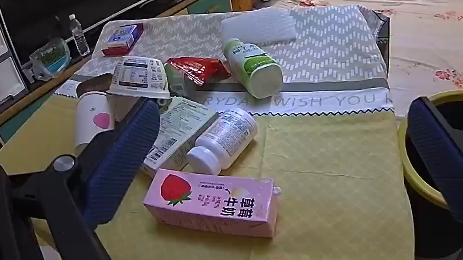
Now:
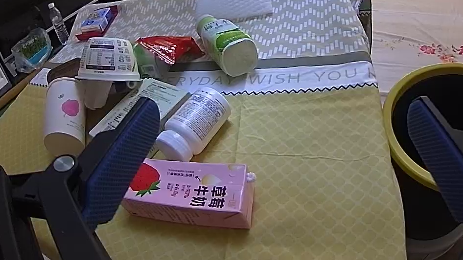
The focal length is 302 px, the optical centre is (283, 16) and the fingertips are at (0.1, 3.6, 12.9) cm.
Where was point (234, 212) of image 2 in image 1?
[261, 221]
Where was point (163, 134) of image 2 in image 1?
[194, 149]
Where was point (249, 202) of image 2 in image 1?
[274, 213]
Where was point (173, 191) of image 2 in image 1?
[204, 201]
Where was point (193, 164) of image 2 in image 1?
[223, 178]
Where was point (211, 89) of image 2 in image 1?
[239, 109]
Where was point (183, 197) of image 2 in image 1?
[213, 207]
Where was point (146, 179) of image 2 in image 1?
[177, 189]
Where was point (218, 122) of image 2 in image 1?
[246, 141]
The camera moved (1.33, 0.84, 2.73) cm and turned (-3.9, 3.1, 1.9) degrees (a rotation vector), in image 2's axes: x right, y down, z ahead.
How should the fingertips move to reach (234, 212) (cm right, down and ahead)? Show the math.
Same point in image 1: (261, 221)
Lens distortion: too large to triangulate
Depth by eye ≈ 19.2 cm
Right of the camera ≈ -3.7 cm
Down from the camera ≈ 14.9 cm
From the fingertips = (right, down, depth) - fingertips = (-3.7, 14.9, 19.2) - (0.1, 3.6, 12.9) = (-3.8, 11.3, 6.3) cm
Is that point where the fingertips would close? no
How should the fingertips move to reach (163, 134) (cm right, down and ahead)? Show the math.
Same point in image 1: (194, 149)
Lens distortion: too large to triangulate
Depth by eye ≈ 26.4 cm
Right of the camera ≈ -11.8 cm
Down from the camera ≈ 11.5 cm
From the fingertips = (right, down, depth) - fingertips = (-11.8, 11.5, 26.4) - (0.1, 3.6, 12.9) = (-11.9, 7.9, 13.5) cm
Is that point where the fingertips would close? no
